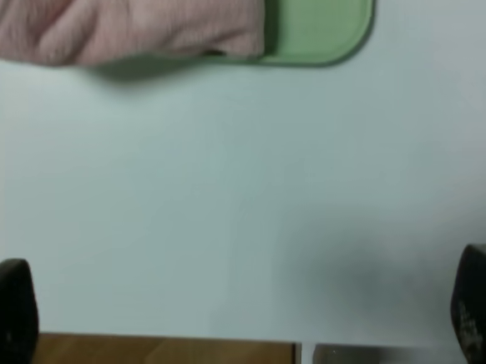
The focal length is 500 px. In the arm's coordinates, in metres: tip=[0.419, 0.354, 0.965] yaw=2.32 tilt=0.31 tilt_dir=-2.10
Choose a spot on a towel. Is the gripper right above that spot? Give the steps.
Towel: at (43, 13)
Where the gripper would land: (257, 173)
Error right in the image ≈ -0.116 m
Error up in the image ≈ 0.098 m
Image right, in the arm's axes = (cos(yaw), sin(yaw)) = (cos(2.32), sin(2.32)) = (-0.681, 0.732)
Image up, in the arm's axes = (-sin(yaw), cos(yaw)) = (-0.732, -0.681)
Move = error right · image right + error up · image up = -0.116 · (-0.681, 0.732) + 0.098 · (-0.732, -0.681) = (0.007, -0.152) m
New position = tip + move = (0.419, 0.354) + (0.007, -0.152) = (0.426, 0.202) m
Length of the move = √(0.007² + (-0.152)²) = 0.152 m
Lined up (within 0.02 m)? 0.152 ≥ 0.02, so no
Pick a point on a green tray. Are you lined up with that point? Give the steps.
Green tray: at (320, 8)
Where the gripper would land: (257, 173)
Error right in the image ≈ 0.042 m
Error up in the image ≈ 0.113 m
Image right, in the arm's axes = (cos(yaw), sin(yaw)) = (cos(2.32), sin(2.32)) = (-0.681, 0.732)
Image up, in the arm's axes = (-sin(yaw), cos(yaw)) = (-0.732, -0.681)
Move = error right · image right + error up · image up = 0.042 · (-0.681, 0.732) + 0.113 · (-0.732, -0.681) = (-0.111, -0.046) m
New position = tip + move = (0.419, 0.354) + (-0.111, -0.046) = (0.308, 0.308) m
Length of the move = √((-0.111)² + (-0.046)²) = 0.120 m
Lined up (within 0.02 m)? 0.120 ≥ 0.02, so no
